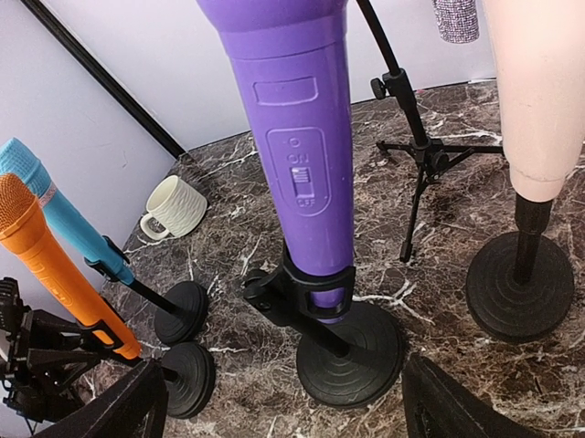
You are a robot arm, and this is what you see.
How big is the gap between the gripper tips and the orange microphone? I need it in centimetres. Number only. Answer: 20.3
